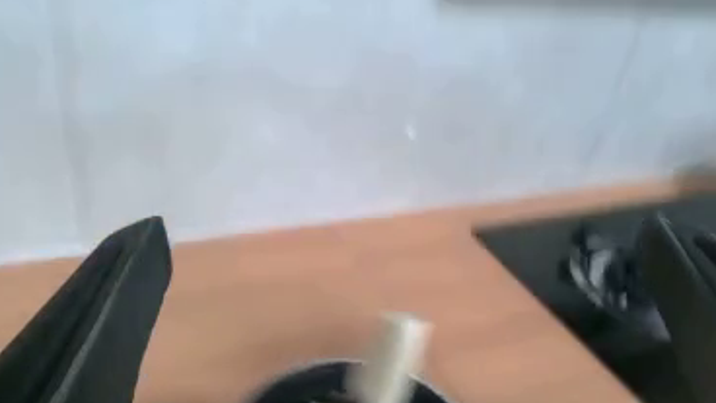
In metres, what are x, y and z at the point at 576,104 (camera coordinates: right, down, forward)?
(0.342, -0.151, 1.001)

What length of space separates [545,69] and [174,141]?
53.5 centimetres

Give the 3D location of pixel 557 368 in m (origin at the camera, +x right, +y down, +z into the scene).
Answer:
(0.228, 0.191, 0.704)

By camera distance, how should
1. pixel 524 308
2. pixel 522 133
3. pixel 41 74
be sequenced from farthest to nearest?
pixel 522 133 → pixel 524 308 → pixel 41 74

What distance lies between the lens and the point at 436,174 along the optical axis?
0.95 meters

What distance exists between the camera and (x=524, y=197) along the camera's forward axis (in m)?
1.06

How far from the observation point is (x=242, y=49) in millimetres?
714

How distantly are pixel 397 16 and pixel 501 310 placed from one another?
378 mm

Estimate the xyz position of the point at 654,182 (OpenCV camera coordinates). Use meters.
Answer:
(0.573, -0.037, 1.220)

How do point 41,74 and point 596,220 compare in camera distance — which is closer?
point 41,74

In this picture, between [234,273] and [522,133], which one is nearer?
[234,273]

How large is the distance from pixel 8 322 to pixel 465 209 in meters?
0.64

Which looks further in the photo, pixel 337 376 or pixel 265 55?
pixel 265 55

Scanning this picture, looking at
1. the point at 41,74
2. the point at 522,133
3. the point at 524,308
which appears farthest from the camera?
the point at 522,133

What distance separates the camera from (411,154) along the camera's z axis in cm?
90.5

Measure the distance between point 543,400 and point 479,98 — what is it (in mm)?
435

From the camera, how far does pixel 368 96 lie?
2.689 ft

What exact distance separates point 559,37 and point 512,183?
0.24 m

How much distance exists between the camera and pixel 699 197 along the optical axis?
1.18 metres

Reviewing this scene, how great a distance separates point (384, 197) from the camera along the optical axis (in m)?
0.93

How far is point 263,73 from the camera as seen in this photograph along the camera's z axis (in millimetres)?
739

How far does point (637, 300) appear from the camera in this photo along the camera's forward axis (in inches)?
32.50

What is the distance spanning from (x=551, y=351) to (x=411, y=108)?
363 mm
